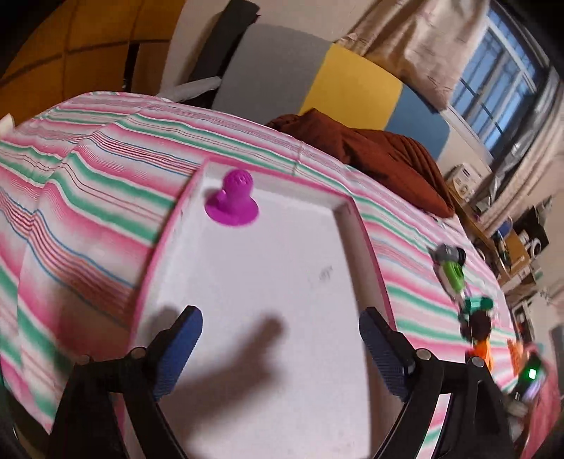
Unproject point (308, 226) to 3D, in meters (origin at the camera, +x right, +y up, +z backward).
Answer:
(0.032, 0.023, -0.245)

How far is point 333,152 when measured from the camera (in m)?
0.445

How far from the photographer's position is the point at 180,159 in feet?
0.827

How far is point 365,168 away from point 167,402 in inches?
20.64

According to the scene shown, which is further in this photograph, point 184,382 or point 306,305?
point 306,305

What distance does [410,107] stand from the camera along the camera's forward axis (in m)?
0.733

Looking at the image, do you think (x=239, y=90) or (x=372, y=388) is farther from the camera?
(x=239, y=90)

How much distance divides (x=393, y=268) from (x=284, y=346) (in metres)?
0.194

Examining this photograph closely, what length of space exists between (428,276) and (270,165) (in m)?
0.311

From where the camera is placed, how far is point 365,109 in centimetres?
76.7

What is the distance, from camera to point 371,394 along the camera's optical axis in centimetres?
13.9

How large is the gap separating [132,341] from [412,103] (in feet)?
3.972

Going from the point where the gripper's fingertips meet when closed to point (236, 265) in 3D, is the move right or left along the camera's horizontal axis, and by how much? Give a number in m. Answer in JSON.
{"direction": "left", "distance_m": 0.037}

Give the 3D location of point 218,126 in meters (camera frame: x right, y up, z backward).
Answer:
(-0.115, 0.223, -0.346)

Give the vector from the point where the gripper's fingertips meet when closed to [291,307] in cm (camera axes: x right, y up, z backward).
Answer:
(0.9, -1.5, -4.3)

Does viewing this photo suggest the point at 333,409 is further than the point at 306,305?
No

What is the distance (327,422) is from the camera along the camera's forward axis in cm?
11.7

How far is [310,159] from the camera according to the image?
14.63 inches

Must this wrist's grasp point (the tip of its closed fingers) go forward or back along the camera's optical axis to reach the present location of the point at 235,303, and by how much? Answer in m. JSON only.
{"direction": "forward", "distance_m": 0.029}

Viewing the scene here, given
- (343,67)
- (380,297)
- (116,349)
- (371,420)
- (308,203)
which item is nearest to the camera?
(116,349)

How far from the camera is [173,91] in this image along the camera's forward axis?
1.563ft

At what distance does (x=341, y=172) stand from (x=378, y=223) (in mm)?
135

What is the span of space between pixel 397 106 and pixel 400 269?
2.985 feet

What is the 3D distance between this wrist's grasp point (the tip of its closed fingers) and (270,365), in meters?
0.050

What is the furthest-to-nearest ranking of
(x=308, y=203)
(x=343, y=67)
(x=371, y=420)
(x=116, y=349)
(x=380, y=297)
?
1. (x=343, y=67)
2. (x=308, y=203)
3. (x=380, y=297)
4. (x=371, y=420)
5. (x=116, y=349)

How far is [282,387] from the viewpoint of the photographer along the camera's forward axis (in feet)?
0.422

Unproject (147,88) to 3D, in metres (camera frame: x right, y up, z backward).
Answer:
(-0.751, 0.895, -0.808)
